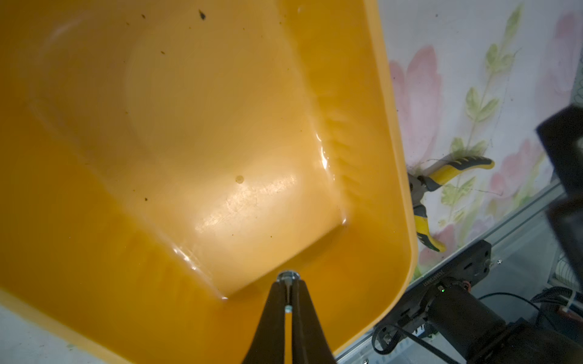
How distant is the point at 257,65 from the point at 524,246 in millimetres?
480

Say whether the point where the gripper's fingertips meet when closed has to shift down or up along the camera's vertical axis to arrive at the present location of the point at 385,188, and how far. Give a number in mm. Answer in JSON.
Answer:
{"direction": "up", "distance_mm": 45}

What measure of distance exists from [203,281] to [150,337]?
2.21 inches

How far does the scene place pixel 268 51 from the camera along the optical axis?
0.415 feet

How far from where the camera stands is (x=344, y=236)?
0.634ft

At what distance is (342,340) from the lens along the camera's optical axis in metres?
0.06

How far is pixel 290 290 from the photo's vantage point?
8.5 cm

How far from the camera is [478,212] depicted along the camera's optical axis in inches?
10.54

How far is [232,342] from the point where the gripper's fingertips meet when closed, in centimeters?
3.8

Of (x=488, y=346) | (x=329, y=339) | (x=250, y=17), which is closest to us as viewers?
(x=329, y=339)

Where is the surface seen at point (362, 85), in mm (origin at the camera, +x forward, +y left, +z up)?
(98, -35, 42)

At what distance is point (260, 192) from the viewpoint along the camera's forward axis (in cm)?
15.6

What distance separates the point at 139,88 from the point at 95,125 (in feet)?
0.10

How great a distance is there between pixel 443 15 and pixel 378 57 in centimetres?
13.7

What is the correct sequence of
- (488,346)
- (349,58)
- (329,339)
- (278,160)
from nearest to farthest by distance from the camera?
(329,339) → (349,58) → (278,160) → (488,346)

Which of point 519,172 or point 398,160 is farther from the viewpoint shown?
point 519,172

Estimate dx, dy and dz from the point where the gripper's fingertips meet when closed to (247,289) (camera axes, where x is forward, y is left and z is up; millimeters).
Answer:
(87, 36, -42)

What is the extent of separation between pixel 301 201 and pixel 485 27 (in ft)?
0.70

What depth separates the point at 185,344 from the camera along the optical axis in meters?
0.13

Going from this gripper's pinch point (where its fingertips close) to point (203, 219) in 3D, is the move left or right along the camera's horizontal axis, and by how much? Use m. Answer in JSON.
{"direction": "left", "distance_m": 0.061}

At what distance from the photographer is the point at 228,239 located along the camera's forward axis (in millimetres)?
161

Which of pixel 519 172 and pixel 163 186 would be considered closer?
pixel 163 186

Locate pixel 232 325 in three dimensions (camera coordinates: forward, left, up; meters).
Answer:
(0.167, 0.045, -0.113)

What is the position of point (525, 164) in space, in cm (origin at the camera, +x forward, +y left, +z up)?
(26.5, -30.8, 1.6)

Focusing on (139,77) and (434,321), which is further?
(434,321)

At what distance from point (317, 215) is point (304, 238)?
23mm

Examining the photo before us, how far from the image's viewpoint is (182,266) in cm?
15.3
